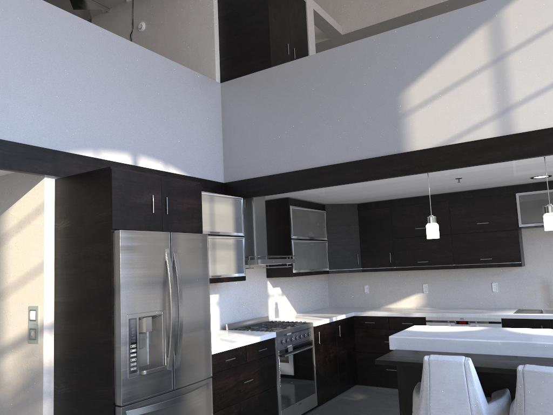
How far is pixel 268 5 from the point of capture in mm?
4984

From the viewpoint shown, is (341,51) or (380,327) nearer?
(341,51)

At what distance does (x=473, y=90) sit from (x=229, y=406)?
10.4 feet

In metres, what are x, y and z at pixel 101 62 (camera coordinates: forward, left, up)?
(3.88, 1.42, 1.24)

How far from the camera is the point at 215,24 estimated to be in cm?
529

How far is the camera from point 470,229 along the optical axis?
5600 millimetres

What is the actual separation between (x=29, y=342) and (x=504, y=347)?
10.4ft

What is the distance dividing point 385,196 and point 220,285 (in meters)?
2.33

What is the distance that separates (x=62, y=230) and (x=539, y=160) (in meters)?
3.85

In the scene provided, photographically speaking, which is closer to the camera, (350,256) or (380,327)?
(380,327)

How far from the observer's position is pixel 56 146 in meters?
3.47

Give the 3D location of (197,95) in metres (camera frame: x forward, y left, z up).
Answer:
(4.85, 0.80, 1.20)

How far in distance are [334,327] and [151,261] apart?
9.46ft

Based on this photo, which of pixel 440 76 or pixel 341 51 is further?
pixel 341 51

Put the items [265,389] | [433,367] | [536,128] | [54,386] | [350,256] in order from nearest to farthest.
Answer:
[433,367] < [54,386] < [536,128] < [265,389] < [350,256]

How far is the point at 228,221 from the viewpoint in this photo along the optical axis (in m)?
4.53

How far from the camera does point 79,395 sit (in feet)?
10.3

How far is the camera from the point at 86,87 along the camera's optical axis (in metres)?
3.74

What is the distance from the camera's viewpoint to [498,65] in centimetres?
369

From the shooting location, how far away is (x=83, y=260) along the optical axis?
321cm

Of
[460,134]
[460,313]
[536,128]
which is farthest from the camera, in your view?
[460,313]

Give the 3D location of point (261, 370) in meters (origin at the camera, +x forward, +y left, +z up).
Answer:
(4.22, 0.13, -1.37)

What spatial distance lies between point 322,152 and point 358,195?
1389 millimetres
